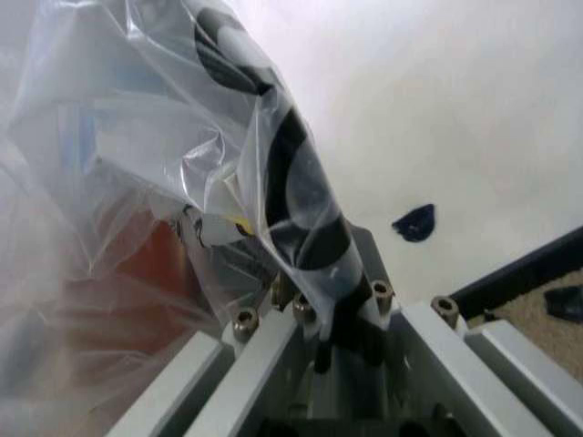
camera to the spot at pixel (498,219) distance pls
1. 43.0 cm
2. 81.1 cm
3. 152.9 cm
1. 43.0 cm
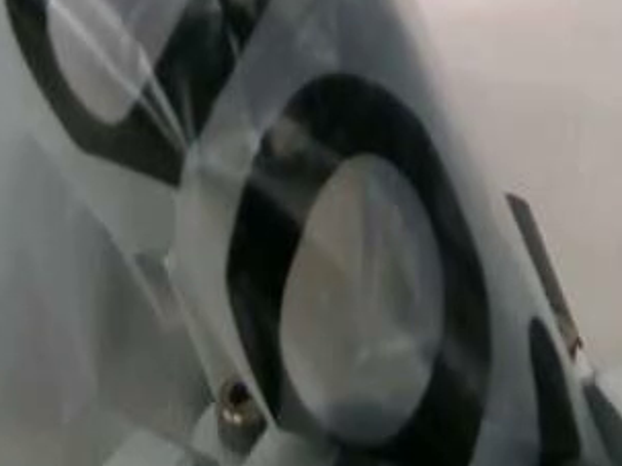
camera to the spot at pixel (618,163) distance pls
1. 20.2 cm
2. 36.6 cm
2. 36.6 cm
